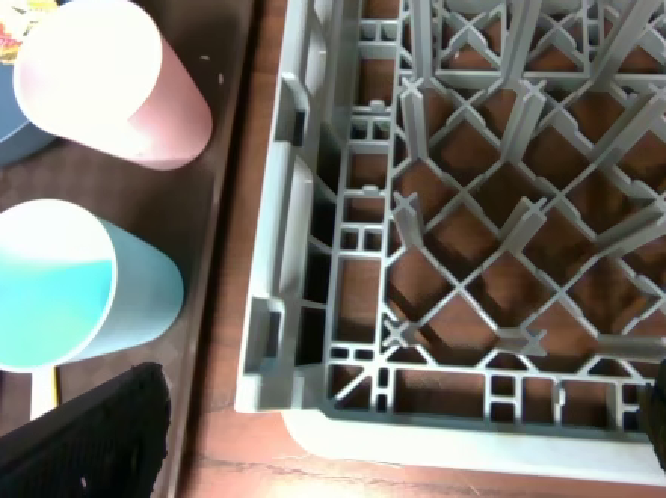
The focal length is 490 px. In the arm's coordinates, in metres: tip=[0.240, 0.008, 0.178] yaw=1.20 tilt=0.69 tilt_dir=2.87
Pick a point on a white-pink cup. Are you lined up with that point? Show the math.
White-pink cup: at (107, 92)
Going straight down, the gripper lands at: (427, 373)
Error right in the picture ≈ -0.168 m
Error up in the picture ≈ 0.142 m
Picture right, in the arm's axes = (cos(yaw), sin(yaw)) = (cos(1.20), sin(1.20)) = (0.362, 0.932)
Picture up, in the arm's axes = (-sin(yaw), cos(yaw)) = (-0.932, 0.362)
Move = error right * picture right + error up * picture up = -0.168 * (0.362, 0.932) + 0.142 * (-0.932, 0.362) = (-0.193, -0.105) m
New position = tip + move = (0.240, 0.008) + (-0.193, -0.105) = (0.047, -0.097) m
Length of the move = sqrt((-0.193)^2 + (-0.105)^2) = 0.220 m
Lined up (within 0.02 m)? 0.220 >= 0.02, so no
